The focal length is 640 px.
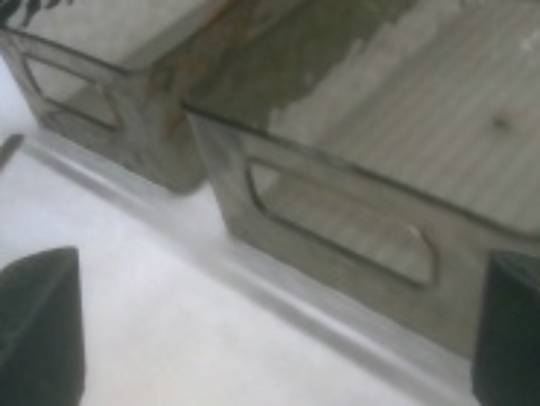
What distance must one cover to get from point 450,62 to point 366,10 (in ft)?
0.223

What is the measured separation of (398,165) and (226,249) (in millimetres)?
95

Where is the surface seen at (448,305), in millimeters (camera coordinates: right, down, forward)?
(60, 35, 220)

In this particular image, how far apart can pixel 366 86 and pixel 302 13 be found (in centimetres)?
7.9

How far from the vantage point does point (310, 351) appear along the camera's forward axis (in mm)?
252

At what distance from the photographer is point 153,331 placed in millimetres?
273

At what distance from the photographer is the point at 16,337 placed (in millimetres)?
68

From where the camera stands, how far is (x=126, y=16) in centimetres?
44.5

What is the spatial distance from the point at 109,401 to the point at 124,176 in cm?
14.4

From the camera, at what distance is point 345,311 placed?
26.3cm

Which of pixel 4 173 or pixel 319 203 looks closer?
pixel 319 203

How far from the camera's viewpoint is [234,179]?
0.266m

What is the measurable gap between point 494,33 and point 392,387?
0.791 feet

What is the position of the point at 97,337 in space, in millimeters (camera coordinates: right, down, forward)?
(-77, 60, 275)

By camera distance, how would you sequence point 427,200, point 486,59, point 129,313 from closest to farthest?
point 427,200, point 129,313, point 486,59

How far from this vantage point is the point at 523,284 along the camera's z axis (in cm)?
9.0

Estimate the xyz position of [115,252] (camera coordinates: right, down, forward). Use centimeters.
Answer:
(-7.8, 2.5, 31.3)

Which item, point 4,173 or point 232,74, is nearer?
point 232,74

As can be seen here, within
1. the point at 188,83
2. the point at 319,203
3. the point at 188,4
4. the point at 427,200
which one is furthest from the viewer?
the point at 188,4

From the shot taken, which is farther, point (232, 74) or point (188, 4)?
point (188, 4)

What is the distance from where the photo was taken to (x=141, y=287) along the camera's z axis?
29.2cm

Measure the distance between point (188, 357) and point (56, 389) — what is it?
0.184 meters

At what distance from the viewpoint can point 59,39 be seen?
16.17 inches
